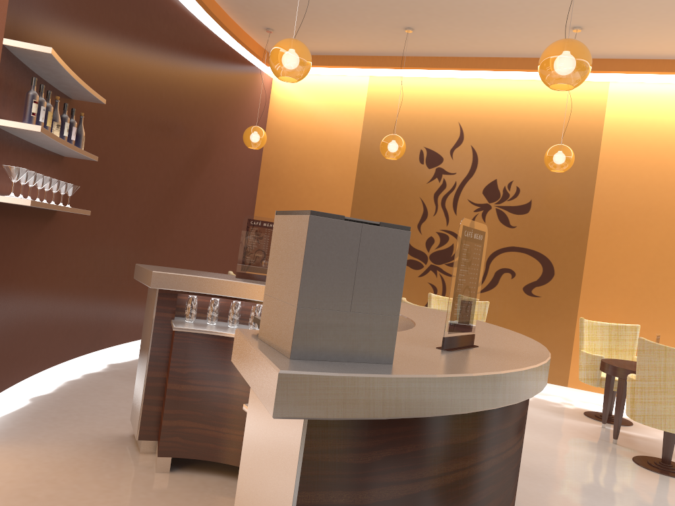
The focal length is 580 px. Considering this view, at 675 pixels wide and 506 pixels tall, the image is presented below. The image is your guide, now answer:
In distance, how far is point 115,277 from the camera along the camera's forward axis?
18.9 ft

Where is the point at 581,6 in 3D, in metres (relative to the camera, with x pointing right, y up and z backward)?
(2.34, 2.36, -5.60)

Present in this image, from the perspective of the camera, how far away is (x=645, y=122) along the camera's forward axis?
6994 mm

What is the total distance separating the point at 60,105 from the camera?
4310 mm

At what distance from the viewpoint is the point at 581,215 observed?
719 cm

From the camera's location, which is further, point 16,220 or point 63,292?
point 63,292

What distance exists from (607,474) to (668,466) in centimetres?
70

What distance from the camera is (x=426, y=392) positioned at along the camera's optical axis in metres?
1.35

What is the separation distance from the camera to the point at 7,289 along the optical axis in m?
3.83

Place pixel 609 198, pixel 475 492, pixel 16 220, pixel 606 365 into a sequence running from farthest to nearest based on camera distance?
pixel 609 198
pixel 606 365
pixel 16 220
pixel 475 492

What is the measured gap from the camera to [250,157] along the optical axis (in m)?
8.44

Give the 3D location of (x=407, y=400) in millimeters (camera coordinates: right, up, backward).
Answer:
(158, -334, -1325)

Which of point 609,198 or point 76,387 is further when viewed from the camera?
point 609,198

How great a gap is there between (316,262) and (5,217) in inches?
121

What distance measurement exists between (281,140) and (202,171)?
5.73 ft

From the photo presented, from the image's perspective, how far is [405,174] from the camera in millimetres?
7984

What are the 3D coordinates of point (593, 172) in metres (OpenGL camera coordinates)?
(3.14, 0.99, -7.17)

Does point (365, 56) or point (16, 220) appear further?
point (365, 56)

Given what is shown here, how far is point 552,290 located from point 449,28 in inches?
133

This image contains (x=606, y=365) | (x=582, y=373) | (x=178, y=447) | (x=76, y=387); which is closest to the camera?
(x=178, y=447)

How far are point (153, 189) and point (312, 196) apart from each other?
270cm

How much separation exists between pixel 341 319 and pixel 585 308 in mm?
6522

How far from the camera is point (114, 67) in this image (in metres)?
5.19
